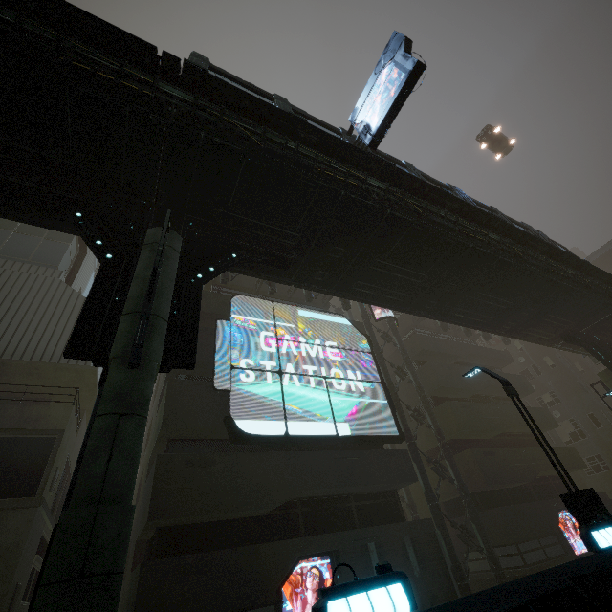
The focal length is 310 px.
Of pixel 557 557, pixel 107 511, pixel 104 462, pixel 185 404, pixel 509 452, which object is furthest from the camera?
pixel 509 452

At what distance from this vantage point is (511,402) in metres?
25.8

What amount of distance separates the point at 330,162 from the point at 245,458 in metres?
11.2

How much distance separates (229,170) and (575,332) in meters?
21.5

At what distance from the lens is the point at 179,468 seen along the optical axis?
35.9 ft

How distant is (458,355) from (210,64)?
24.1 meters

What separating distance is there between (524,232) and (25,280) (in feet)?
84.2

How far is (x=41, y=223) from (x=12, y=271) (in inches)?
505

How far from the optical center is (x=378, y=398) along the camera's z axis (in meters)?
17.1

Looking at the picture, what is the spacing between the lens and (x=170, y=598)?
878 centimetres

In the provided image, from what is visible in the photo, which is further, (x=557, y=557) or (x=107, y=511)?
(x=557, y=557)

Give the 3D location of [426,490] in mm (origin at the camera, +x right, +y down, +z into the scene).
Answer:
(6198, 9508, 15805)

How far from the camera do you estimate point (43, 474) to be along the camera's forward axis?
12648mm

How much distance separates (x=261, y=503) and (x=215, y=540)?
2.06 metres

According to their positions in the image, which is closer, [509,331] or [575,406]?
[509,331]

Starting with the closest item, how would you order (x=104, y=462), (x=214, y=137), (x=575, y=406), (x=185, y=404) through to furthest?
(x=104, y=462), (x=214, y=137), (x=185, y=404), (x=575, y=406)

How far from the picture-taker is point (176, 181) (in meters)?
8.33

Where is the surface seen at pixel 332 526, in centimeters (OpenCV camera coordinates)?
(114, 954, 1324)

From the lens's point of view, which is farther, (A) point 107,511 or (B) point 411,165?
(B) point 411,165

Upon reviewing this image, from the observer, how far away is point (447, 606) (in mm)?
3760

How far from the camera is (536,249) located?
13.8m

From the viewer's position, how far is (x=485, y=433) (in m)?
20.2

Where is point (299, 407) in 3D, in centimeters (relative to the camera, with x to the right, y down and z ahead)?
(-29, 480, 1444)
